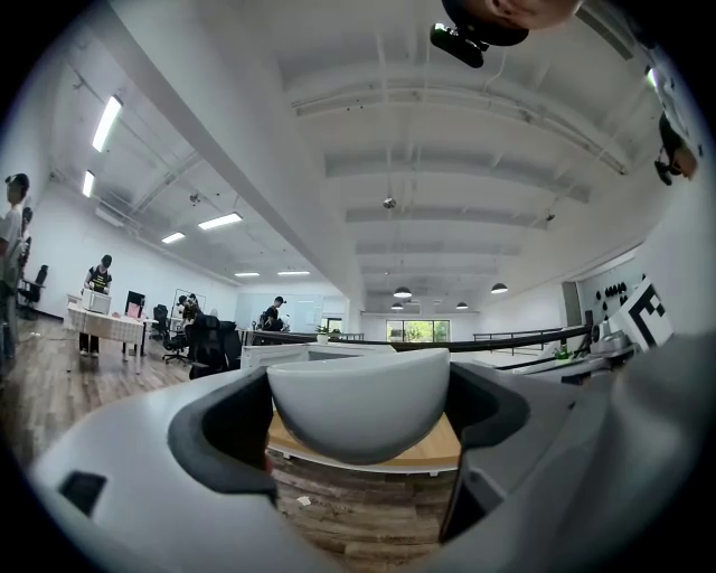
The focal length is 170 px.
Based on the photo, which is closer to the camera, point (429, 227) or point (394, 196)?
point (394, 196)

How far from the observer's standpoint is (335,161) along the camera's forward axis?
97.34 inches

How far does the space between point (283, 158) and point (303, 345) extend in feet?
6.360

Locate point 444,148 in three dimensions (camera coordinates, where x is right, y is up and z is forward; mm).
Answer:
(1347, 2173, 2050)

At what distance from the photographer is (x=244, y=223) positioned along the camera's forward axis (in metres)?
3.671

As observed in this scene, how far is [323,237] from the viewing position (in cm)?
284.3

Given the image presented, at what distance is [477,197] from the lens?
297.6 cm

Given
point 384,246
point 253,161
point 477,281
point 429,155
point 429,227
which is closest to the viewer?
point 253,161

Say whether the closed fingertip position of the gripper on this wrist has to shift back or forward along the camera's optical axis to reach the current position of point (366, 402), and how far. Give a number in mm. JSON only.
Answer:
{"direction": "back", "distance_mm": 58}

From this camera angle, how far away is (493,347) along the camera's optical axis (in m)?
1.070

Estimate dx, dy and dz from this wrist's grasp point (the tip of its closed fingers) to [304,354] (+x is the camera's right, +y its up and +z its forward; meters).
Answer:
(-0.272, -0.279, 0.655)

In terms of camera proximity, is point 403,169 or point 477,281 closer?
point 403,169

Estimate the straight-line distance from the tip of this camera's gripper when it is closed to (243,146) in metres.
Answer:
1.740

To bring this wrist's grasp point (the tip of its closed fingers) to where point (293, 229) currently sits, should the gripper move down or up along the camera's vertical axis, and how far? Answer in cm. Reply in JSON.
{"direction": "up", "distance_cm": 72.3}

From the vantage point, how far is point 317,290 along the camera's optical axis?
19.491 feet

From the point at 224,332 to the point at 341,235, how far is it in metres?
3.083

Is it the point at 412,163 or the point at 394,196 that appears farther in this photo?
the point at 394,196

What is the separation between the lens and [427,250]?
4.877 meters

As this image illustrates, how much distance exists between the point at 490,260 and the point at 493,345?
5387 millimetres

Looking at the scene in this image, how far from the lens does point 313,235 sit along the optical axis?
2.448 meters

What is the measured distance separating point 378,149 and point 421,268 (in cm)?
435.4

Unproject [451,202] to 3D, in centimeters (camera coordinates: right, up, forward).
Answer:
(203.3, 185.5, 322.7)

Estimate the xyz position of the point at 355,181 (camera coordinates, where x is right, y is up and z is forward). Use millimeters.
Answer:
(-75, 1970, 2891)

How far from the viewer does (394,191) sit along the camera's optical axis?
3.082 meters

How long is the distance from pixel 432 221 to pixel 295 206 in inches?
122.45

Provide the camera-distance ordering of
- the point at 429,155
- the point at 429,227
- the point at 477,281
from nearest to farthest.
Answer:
the point at 429,155, the point at 429,227, the point at 477,281

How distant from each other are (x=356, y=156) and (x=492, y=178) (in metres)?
2.410
